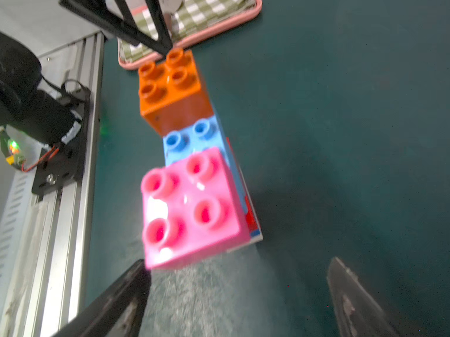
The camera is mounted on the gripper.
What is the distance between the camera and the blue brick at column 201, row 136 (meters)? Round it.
Roughly 0.10 m.

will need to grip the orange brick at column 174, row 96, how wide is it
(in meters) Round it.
That'd be about 0.03 m.

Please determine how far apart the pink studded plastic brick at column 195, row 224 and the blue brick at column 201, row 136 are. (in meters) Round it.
It comes to 0.04 m.

